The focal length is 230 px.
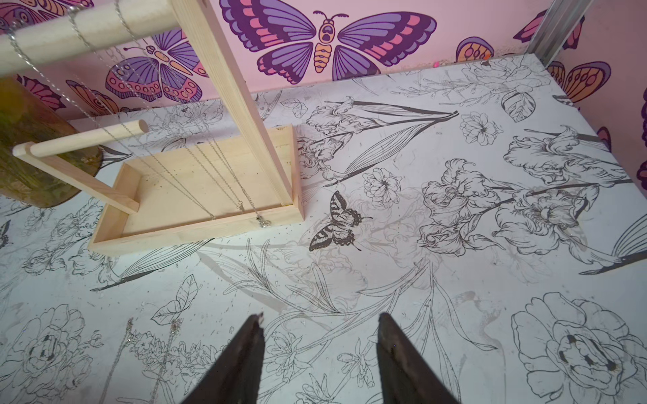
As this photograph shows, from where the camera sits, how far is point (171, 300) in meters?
0.30

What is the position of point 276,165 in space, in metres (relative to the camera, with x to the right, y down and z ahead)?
(-0.045, -0.033, 0.247)

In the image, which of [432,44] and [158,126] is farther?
[158,126]

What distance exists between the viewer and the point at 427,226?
0.956ft

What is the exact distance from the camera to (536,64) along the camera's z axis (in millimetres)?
393

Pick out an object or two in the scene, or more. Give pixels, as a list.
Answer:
- plant pot (40, 184)

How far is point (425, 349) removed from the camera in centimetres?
23.1

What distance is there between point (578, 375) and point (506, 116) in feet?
1.02

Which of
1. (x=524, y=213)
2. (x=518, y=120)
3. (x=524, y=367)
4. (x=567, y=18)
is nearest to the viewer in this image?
(x=524, y=367)

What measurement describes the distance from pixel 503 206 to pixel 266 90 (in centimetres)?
46.4

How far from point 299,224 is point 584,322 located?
0.31 m

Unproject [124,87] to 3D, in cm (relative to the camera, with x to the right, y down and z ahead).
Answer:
(-43.7, -23.4, 51.3)

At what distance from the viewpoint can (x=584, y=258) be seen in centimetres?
24.6

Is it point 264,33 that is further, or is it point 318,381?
point 264,33

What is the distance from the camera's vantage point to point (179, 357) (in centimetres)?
26.5

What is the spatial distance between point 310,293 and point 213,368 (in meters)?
0.22

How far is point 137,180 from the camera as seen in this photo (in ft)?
1.35

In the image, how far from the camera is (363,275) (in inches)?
10.84
